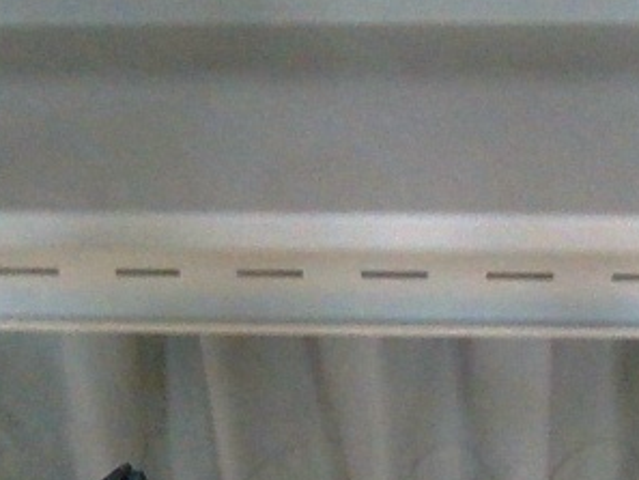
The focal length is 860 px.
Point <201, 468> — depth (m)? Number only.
0.836
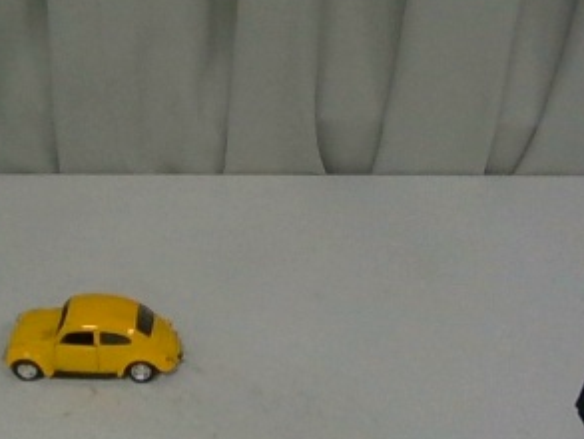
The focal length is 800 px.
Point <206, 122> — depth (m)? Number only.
0.640
